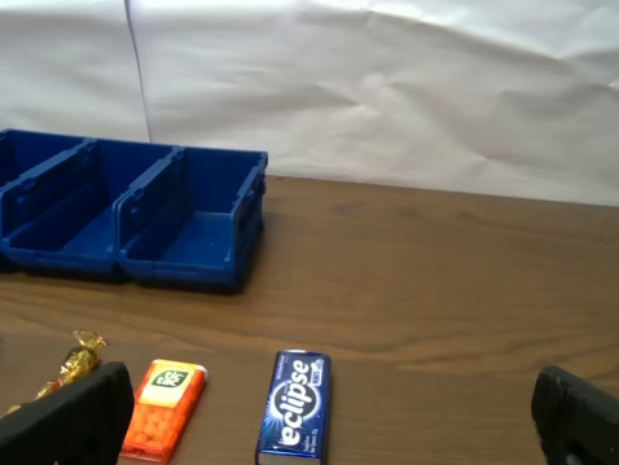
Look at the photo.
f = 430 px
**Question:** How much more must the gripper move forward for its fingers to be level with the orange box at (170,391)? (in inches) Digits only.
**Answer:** 4.5

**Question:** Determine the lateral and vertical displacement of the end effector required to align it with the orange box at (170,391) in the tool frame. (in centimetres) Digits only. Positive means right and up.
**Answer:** -10.8, -14.2

